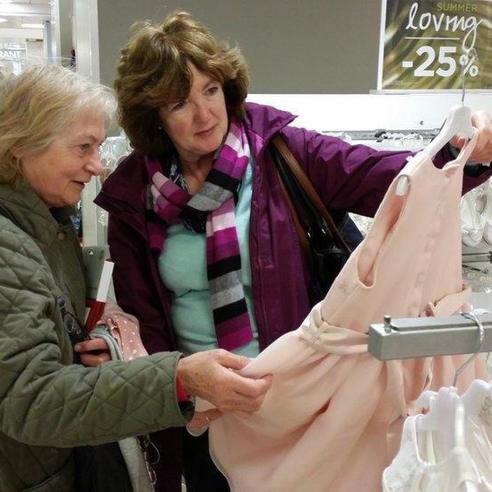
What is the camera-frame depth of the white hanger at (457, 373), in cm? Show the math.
Opposite edges: (441, 317), (426, 414)
Physical span across the line of sight ≈ 12.9 cm
Apparent span = √((441 - 426)² + (414 - 317)²) = 98 px
Focal length ≈ 710 px
Depth = focal length · physical span / apparent span = 710 · 12.9 / 98 = 93.5 cm
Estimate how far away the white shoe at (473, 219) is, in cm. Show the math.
Opposite edges: (471, 191), (473, 248)
Physical span across the line of sight ≈ 17.9 cm
Apparent span = √((473 - 471)² + (248 - 191)²) = 57 px
Depth = focal length · physical span / apparent span = 710 · 17.9 / 57 = 223.0 cm
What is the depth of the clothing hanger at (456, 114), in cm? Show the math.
Opposite edges: (472, 46), (432, 161)
Physical span across the line of sight ≈ 21.8 cm
Apparent span = √((472 - 432)² + (161 - 46)²) = 122 px
Depth = focal length · physical span / apparent span = 710 · 21.8 / 122 = 126.9 cm
